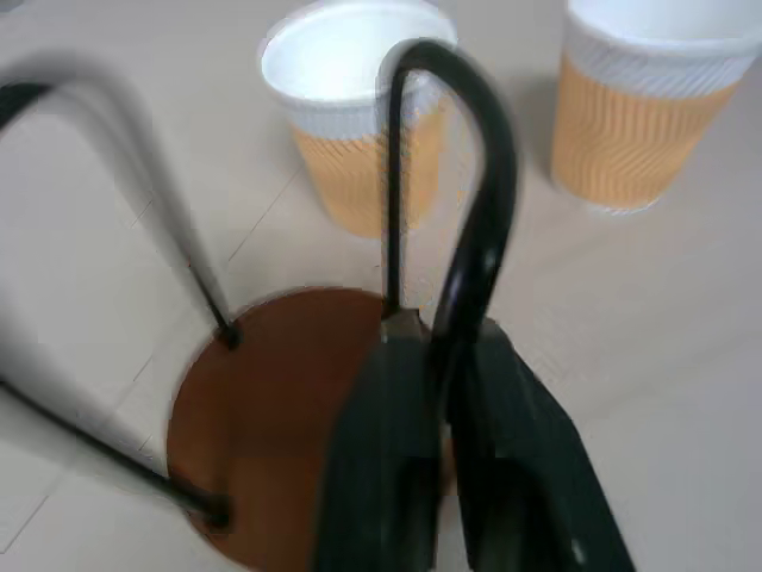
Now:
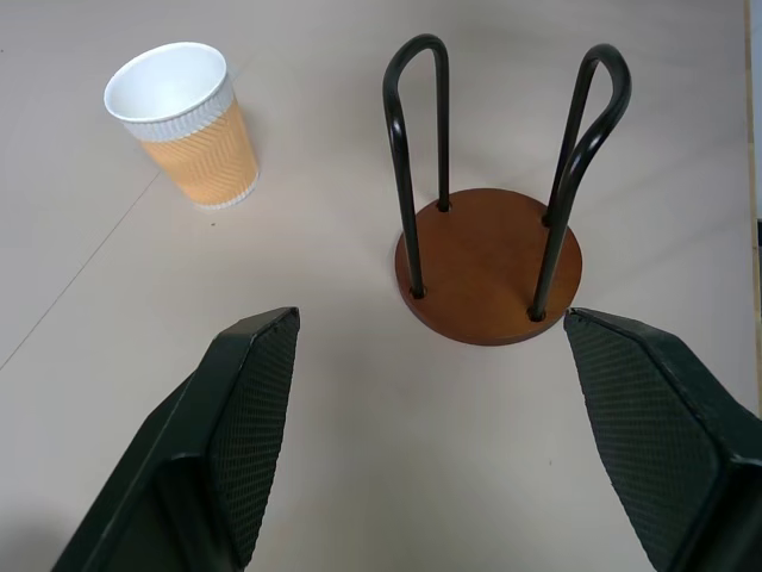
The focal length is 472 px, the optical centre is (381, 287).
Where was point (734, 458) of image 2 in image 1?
on the gripper
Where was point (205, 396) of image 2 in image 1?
on the gripper
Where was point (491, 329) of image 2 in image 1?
out of view
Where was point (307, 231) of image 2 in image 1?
[519, 290]
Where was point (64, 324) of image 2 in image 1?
[148, 410]
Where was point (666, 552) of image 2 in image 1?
on the gripper
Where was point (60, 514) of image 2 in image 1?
out of view
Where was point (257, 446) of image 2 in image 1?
on the gripper
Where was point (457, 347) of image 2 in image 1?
out of view
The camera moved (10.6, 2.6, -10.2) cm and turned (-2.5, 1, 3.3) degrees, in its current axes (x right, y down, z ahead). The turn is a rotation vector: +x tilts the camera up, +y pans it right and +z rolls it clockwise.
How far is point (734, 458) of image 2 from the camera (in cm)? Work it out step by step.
In image 1: it moves with the camera, so can't triangulate
Depth ~ 5.8 cm
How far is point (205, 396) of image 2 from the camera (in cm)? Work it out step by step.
In image 1: it moves with the camera, so can't triangulate
Depth ~ 6.6 cm
